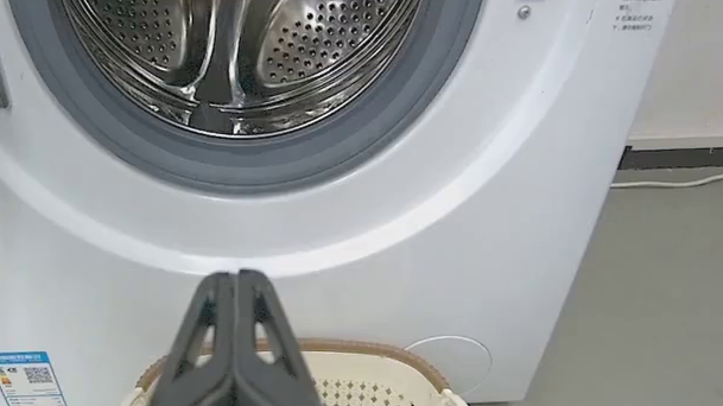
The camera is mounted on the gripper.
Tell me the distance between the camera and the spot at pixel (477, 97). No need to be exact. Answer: 49 cm
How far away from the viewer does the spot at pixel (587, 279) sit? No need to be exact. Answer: 93 cm
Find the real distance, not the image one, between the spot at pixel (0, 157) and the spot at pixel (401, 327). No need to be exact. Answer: 40 cm
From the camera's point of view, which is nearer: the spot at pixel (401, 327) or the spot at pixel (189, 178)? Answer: the spot at pixel (189, 178)
